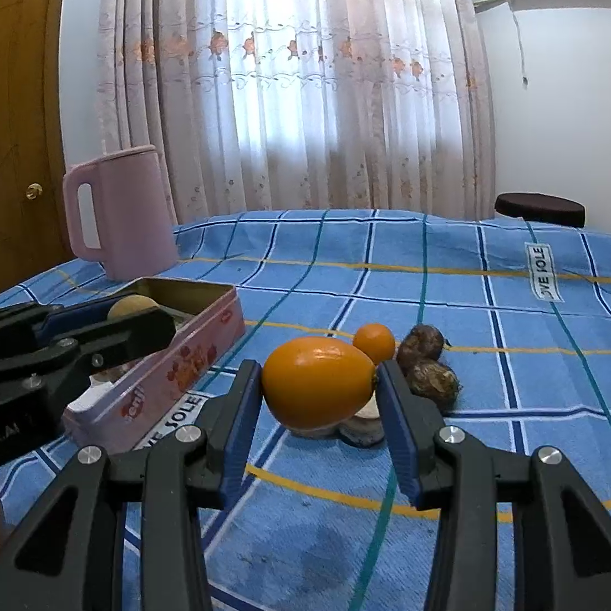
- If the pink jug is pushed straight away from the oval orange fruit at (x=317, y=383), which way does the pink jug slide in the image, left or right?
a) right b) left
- b)
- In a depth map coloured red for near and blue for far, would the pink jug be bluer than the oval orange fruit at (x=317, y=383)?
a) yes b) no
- a)
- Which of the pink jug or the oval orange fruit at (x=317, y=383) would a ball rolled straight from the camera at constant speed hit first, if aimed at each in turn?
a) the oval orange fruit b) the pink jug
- a)
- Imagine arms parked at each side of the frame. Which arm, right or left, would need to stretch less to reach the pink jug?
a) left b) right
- a)
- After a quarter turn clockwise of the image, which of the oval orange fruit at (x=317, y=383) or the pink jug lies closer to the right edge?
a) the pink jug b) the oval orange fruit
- a)
